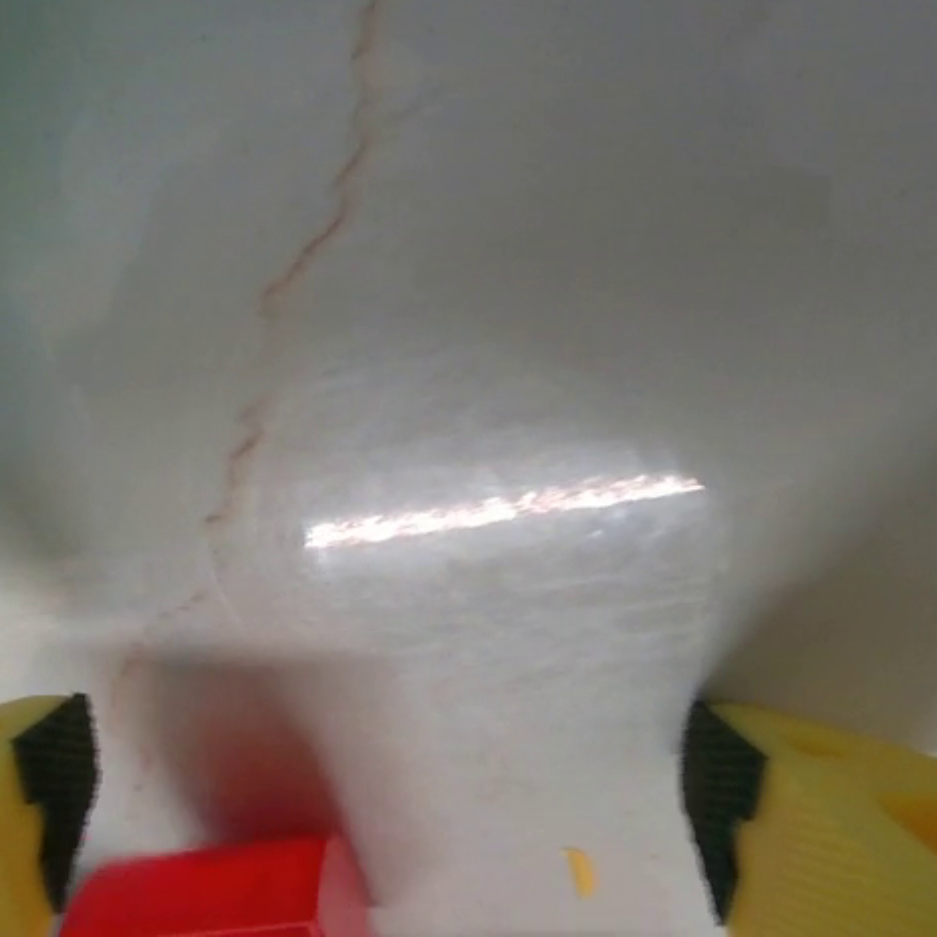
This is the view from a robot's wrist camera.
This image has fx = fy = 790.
(1) To point the jaws dead-on at the red lego @ x=283, y=887, how much should they move horizontally and vertically in the gripper's own frame in inches?
Solution: left by 0.6, then down by 1.1
